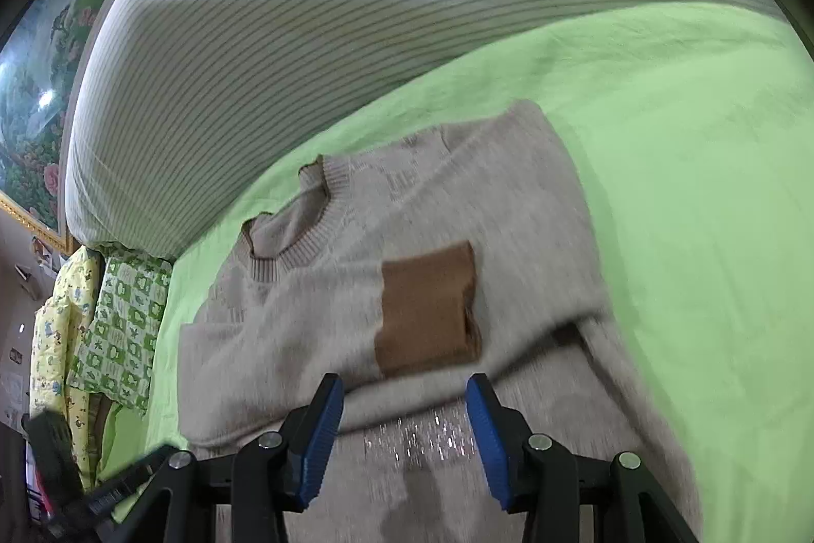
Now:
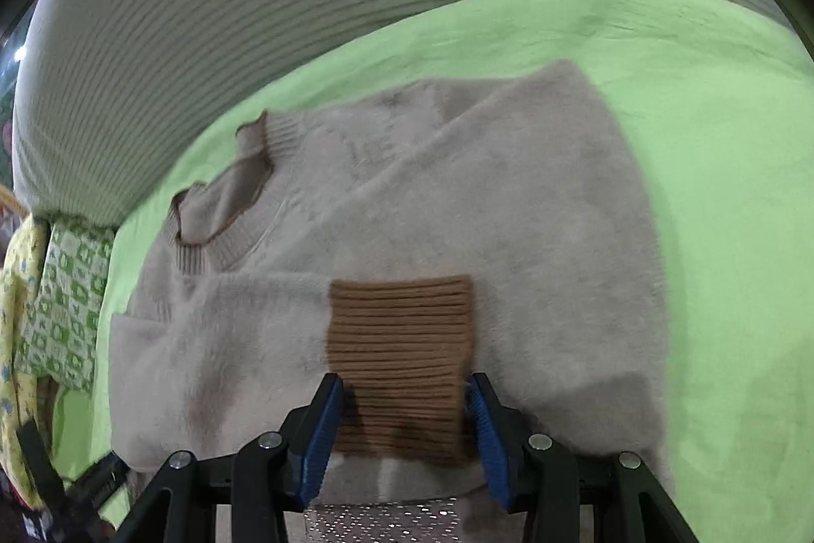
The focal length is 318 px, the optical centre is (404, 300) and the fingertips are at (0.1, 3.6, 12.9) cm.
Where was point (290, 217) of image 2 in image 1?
[348, 229]
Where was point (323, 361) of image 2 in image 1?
[380, 314]
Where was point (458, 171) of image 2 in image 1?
[460, 183]
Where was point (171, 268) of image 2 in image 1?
[243, 280]
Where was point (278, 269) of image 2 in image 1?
[343, 262]
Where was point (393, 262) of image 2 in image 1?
[423, 244]
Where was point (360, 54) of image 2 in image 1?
[386, 109]
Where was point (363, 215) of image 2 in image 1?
[401, 219]
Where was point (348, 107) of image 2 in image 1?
[382, 149]
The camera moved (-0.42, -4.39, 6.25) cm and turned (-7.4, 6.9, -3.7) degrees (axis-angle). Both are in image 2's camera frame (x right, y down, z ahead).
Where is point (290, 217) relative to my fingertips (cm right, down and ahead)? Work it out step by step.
In image 1: (348, 229)
Lens distortion: small
With the camera's turn undone = (348, 229) rotated by (7.4, -6.9, 3.7) degrees = (311, 176)
Shift in y = 176 - 217 = -41 px
Pixels from centre = 176 - 300 = -124 px
Depth = (focal length * move down - pixels from centre * move ahead) / shift = (318 * (-4.39) - (-124) * 6.25) / (-41) = (-1396.02 - (-775)) / (-41) = -621.02 / (-41) = 15.1 cm
Right of the camera ~ -5.8 cm
Down from the camera ~ -4.3 cm
From the fingertips = (right, down, depth) - fingertips = (-5.8, -4.3, 15.1) - (0.1, 3.6, 12.9) = (-5.9, -7.9, 2.2) cm
Would closing now pinch that exact spot? no
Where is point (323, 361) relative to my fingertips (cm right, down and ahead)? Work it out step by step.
In image 1: (380, 314)
Lens distortion: small
With the camera's turn undone = (380, 314) rotated by (7.4, -6.9, 3.7) degrees = (341, 270)
Shift in y = 270 - 361 = -91 px
Pixels from centre = 270 - 300 = -30 px
Depth = (focal length * move down - pixels from centre * move ahead) / shift = (318 * (-4.39) - (-30) * 6.25) / (-91) = (-1396.02 - (-187.5)) / (-91) = -1208.52 / (-91) = 13.3 cm
Right of the camera = (x - centre x) * depth / focal length = (323 - 404) * 13.3 / 318 = -3.4 cm
Down from the camera = (y - centre y) * depth / focal length = (361 - 300) * 13.3 / 318 = 2.6 cm
From the fingertips = (right, down, depth) - fingertips = (-3.4, 2.6, 13.3) - (0.1, 3.6, 12.9) = (-3.5, -1.0, 0.4) cm
Would closing now pinch that exact spot? maybe
